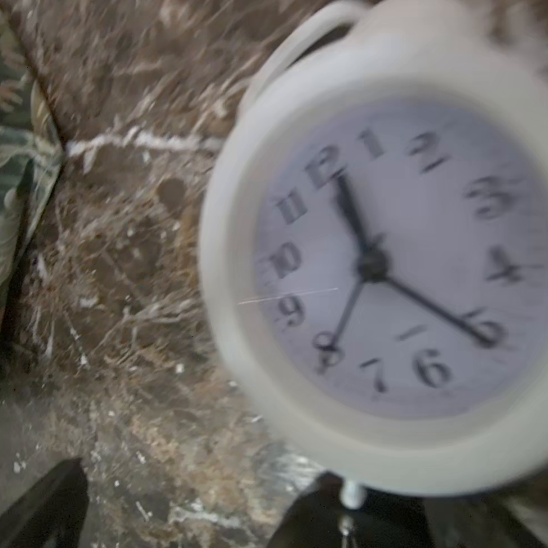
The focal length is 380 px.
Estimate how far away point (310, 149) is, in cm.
8.5
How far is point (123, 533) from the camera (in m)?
0.20
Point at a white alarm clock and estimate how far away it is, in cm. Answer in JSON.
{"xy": [422, 244], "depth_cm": 7.7}
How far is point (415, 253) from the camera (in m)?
0.08
